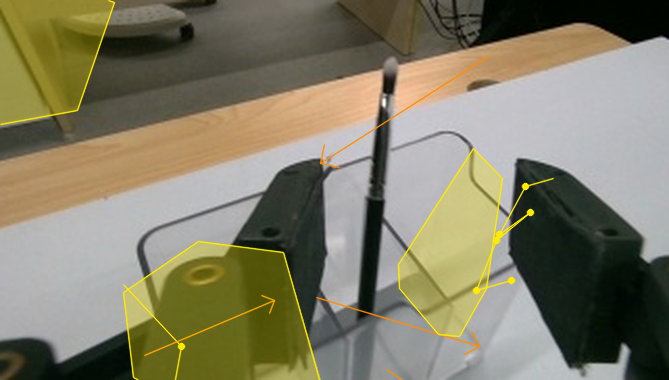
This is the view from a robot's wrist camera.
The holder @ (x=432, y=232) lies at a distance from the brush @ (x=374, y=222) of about 52 millimeters.
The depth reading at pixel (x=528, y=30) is 1400 millimeters.
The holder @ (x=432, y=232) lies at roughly 216 millimeters from the camera.
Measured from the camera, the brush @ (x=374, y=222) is 175 millimeters away.
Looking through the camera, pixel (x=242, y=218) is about 162 millimeters away.
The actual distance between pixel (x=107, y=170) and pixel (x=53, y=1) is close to 1011 millimeters.
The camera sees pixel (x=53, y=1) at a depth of 1111 millimeters.
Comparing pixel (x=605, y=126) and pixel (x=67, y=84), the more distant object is pixel (x=67, y=84).
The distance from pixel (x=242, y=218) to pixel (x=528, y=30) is 1502 millimeters.
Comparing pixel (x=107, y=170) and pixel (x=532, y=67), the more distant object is pixel (x=532, y=67).
